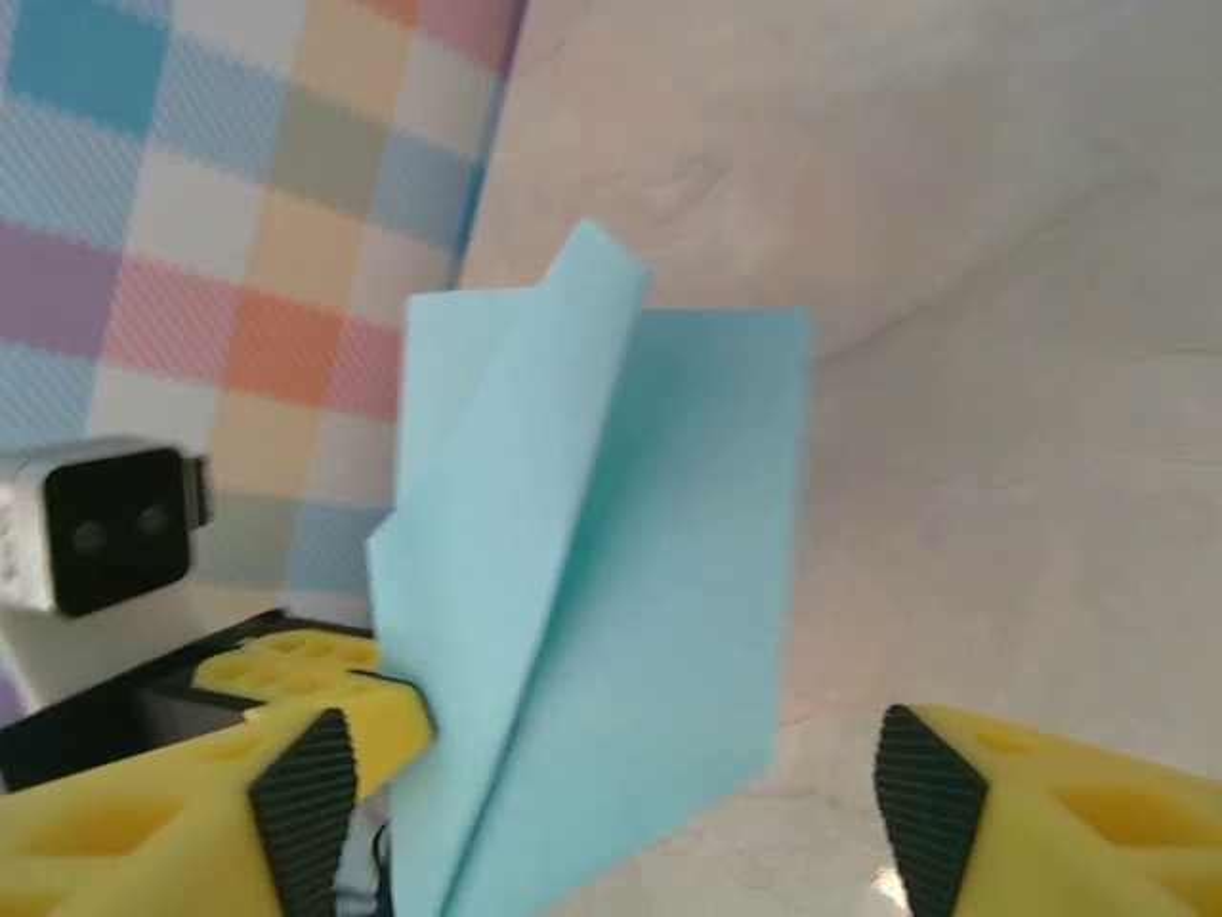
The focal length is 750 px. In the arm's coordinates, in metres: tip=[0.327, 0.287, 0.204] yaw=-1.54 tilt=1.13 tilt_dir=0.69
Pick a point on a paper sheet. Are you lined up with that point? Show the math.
Paper sheet: at (611, 572)
Where the gripper would land, going straight down: (1180, 725)
Gap right in the picture: about -0.051 m
Gap up in the picture: about 0.034 m
Picture right, in the arm's axes = (cos(yaw), sin(yaw)) = (cos(-1.54), sin(-1.54)) = (0.031, -1.000)
Picture up, in the arm's axes = (-sin(yaw), cos(yaw)) = (1.000, 0.031)
Move = gap right * picture right + gap up * picture up = -0.051 * (0.031, -1.000) + 0.034 * (1.000, 0.031) = (0.032, 0.052) m
New position = tip + move = (0.327, 0.287) + (0.032, 0.052) = (0.359, 0.339) m
Distance to move = sqrt(0.032^2 + 0.052^2) = 0.061 m
Lined up (within 0.02 m)? 0.061 >= 0.02, so no
